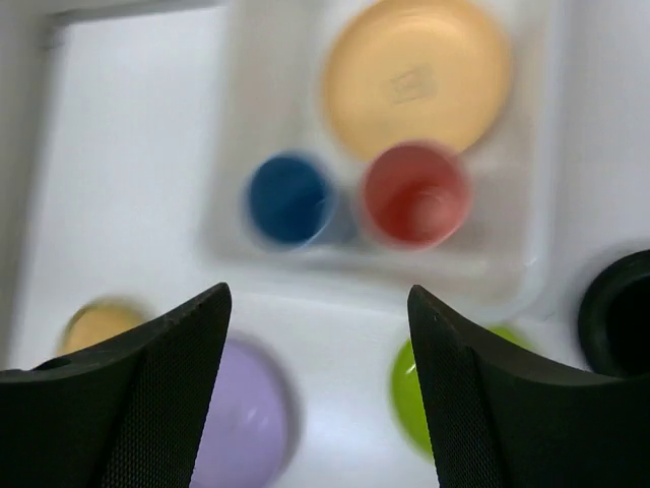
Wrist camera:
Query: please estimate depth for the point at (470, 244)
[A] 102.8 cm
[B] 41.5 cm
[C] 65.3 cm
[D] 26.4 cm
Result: [B] 41.5 cm
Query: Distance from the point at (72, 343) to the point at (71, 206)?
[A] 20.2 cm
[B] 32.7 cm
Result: [A] 20.2 cm
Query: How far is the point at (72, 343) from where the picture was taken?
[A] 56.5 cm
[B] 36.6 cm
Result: [A] 56.5 cm
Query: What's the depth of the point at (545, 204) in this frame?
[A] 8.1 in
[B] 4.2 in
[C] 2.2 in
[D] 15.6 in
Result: [D] 15.6 in
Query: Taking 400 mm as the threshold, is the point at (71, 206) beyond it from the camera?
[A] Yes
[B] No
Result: [A] Yes
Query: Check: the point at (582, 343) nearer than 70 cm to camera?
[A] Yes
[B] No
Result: [A] Yes
